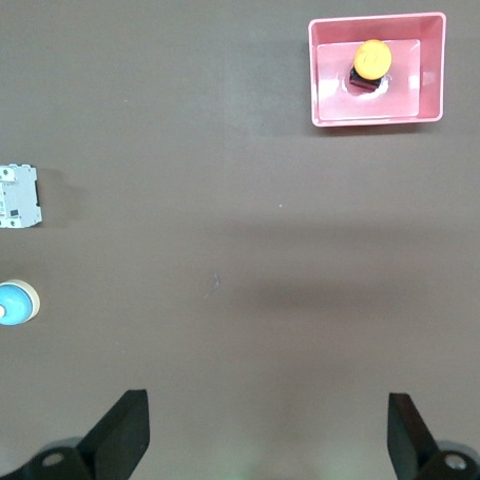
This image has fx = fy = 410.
Before I pick it up, is the yellow button @ <372, 60> wider than 0.6 inches? Answer: Yes
